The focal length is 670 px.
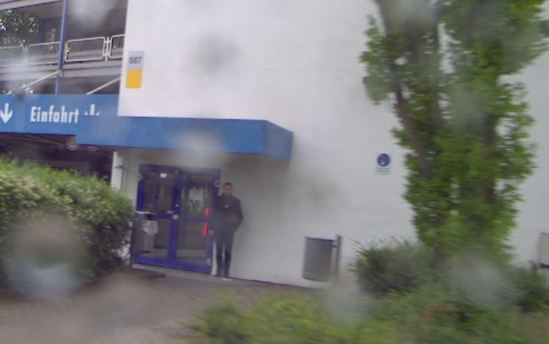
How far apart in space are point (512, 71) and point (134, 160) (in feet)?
32.1

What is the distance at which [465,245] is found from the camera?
656 cm

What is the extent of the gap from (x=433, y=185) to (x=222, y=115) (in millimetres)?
7727

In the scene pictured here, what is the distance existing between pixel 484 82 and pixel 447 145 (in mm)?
708

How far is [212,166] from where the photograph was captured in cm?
1406

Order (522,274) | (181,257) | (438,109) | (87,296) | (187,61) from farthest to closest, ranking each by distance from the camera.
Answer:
(181,257) → (187,61) → (522,274) → (87,296) → (438,109)

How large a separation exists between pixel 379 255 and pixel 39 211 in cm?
605

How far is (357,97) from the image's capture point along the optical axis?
43.2ft

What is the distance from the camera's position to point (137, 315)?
7833 millimetres

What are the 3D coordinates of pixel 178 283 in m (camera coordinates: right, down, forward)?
(-1.62, 1.82, 11.15)

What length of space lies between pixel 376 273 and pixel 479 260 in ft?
18.0

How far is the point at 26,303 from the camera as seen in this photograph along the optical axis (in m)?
7.44

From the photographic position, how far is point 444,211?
22.0 ft

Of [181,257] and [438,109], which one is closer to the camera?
[438,109]

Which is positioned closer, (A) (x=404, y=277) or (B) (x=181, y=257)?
(A) (x=404, y=277)

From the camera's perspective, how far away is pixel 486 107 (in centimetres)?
612

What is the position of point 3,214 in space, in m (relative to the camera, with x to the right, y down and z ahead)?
(-3.32, 0.49, 7.80)

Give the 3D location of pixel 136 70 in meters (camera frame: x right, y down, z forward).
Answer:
(-3.07, -2.19, 14.80)

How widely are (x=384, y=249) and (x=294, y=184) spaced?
2.16 metres

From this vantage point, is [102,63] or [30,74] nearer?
[102,63]

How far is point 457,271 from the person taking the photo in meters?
6.58

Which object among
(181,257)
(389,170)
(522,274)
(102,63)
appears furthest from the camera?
(102,63)

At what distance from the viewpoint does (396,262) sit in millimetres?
12144
